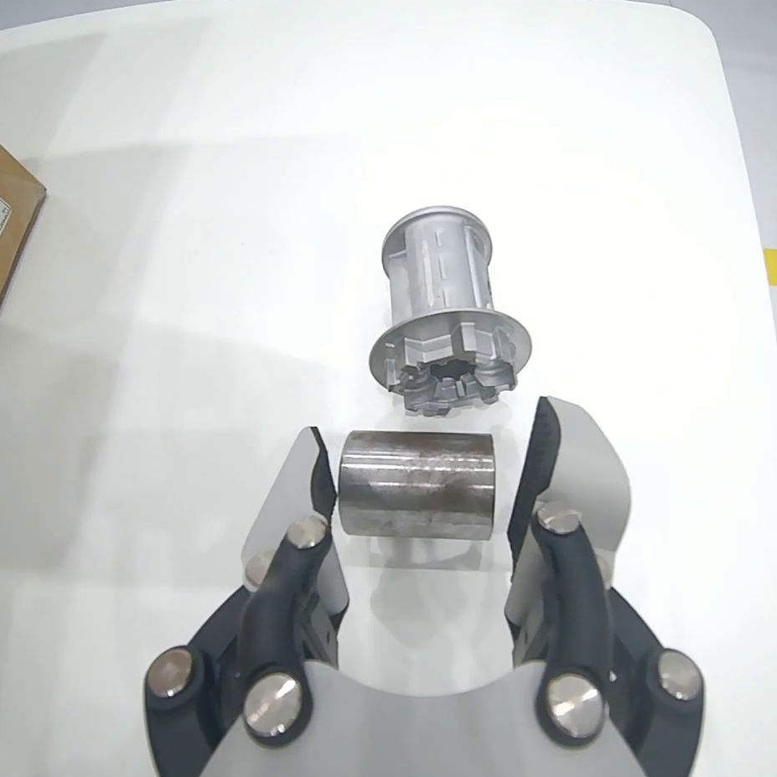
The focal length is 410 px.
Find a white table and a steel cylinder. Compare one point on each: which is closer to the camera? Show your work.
White table: at (506, 137), depth: about 21.4 cm
Steel cylinder: at (416, 482), depth: about 11.7 cm
Compare the depths: 11.7 < 21.4
Answer: steel cylinder
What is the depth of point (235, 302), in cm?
19.4
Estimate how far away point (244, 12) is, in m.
0.249
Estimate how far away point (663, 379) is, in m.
0.177
